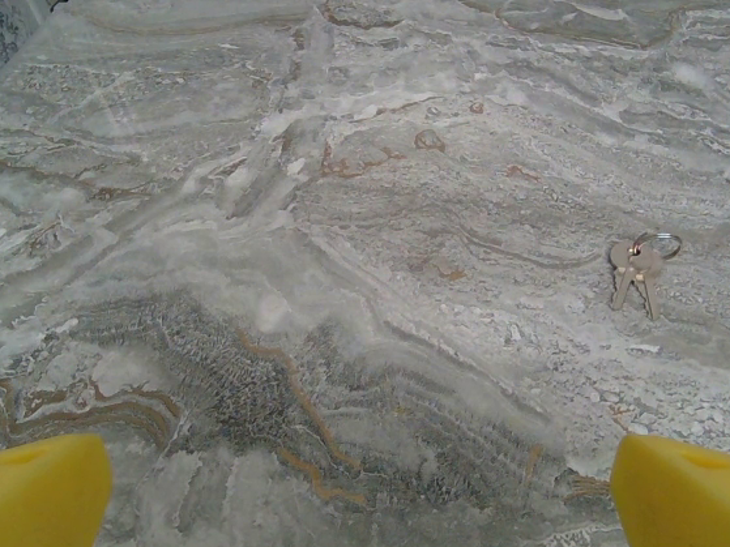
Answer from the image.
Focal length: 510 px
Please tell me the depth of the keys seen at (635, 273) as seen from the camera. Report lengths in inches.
Looks like 7.3 in.

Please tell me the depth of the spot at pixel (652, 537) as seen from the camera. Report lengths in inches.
Looks like 3.3 in.

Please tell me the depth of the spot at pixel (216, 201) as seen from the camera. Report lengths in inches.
Looks like 8.2 in.

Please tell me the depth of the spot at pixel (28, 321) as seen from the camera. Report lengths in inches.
Looks like 6.9 in.

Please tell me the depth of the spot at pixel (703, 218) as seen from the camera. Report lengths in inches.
Looks like 8.0 in.

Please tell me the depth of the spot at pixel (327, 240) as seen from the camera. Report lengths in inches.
Looks like 7.7 in.

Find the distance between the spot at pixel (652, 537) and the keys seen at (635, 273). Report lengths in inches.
Roughly 4.8 in.

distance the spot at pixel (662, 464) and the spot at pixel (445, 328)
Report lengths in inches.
Roughly 3.7 in.

